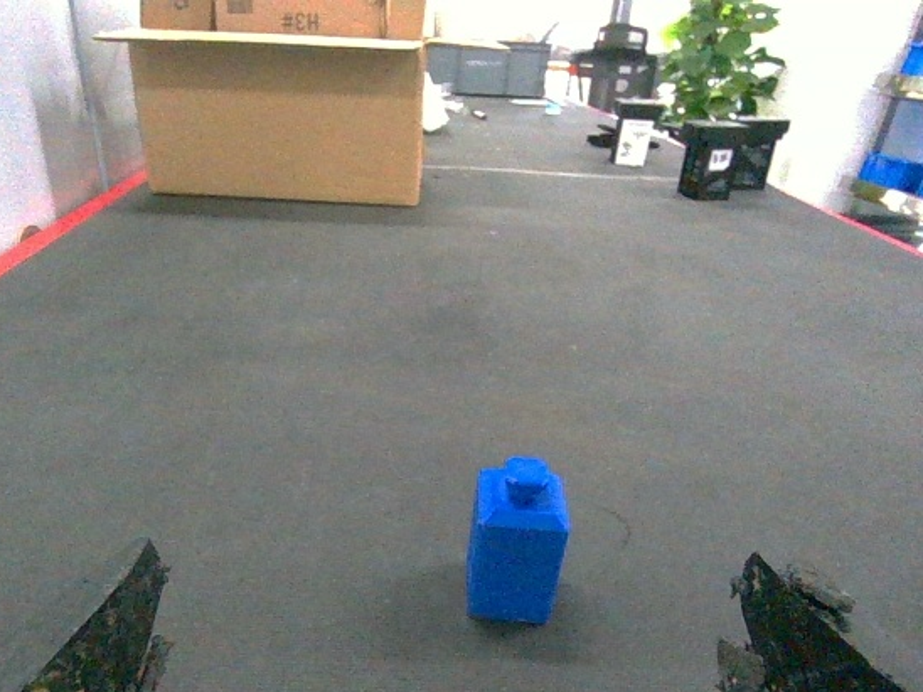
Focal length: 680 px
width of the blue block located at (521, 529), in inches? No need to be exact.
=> 2
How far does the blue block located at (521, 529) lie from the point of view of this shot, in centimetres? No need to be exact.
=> 33
